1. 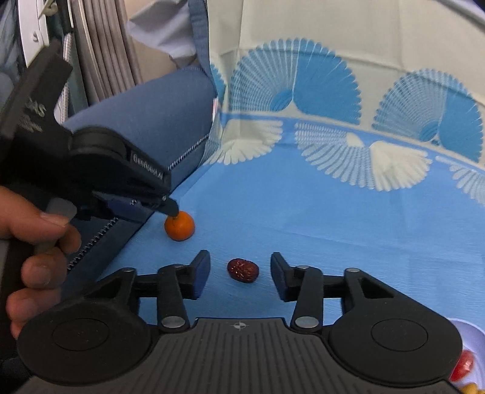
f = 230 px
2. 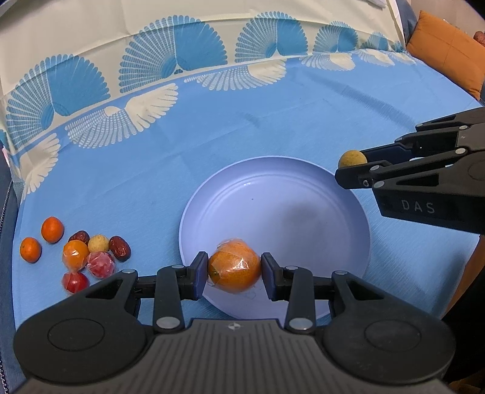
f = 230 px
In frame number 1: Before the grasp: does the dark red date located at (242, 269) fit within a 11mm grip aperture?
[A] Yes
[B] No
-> [B] No
